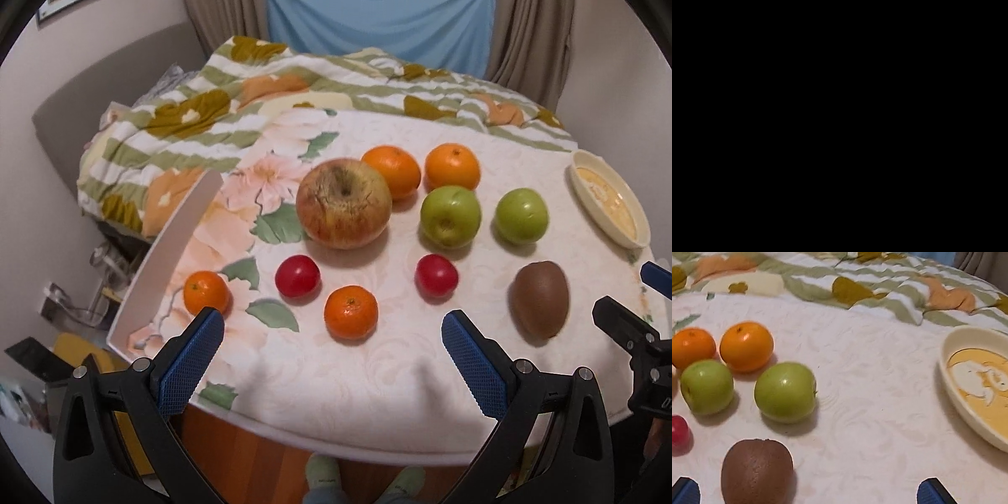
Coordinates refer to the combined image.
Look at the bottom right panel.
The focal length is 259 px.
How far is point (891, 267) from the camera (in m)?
0.90
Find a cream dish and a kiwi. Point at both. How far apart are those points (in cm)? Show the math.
Cream dish: pixel (1004, 396), depth ≈ 24.4 cm
Kiwi: pixel (758, 485), depth ≈ 16.4 cm
Difference in the image plane ≈ 27.8 cm
Depth difference = 24.4 − 16.4 = 8.0 cm
Distance = √(difference in the image plane² + depth difference²) = √(27.8² + 8.0²) = 28.9 cm
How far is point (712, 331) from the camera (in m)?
0.34
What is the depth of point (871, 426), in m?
0.23
